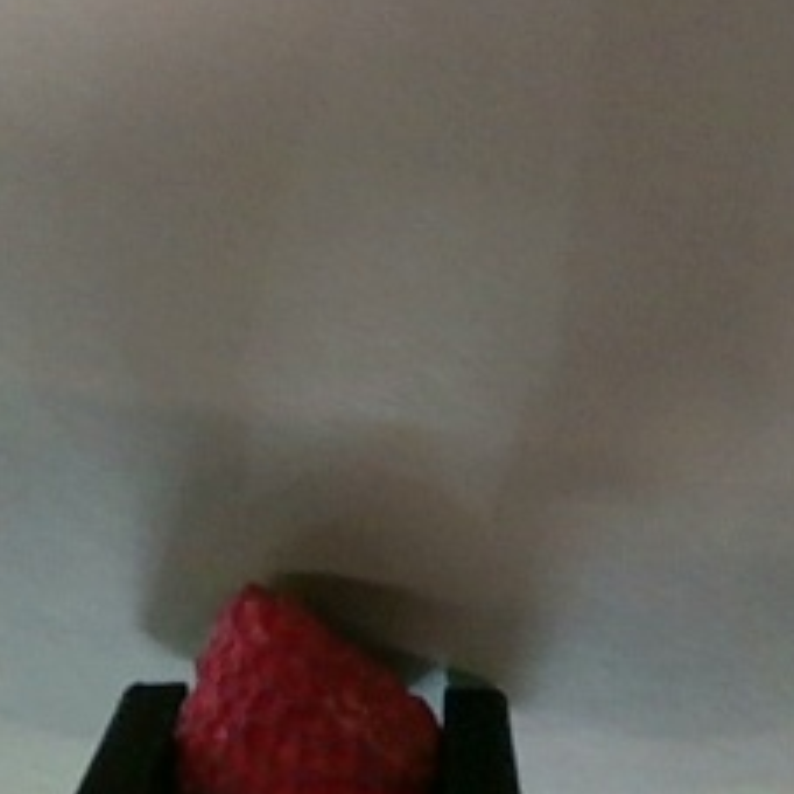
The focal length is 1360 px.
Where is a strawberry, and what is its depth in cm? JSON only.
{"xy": [306, 788], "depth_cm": 13.3}
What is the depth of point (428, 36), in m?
0.100
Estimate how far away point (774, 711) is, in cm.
14.7
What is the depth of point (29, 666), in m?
0.156
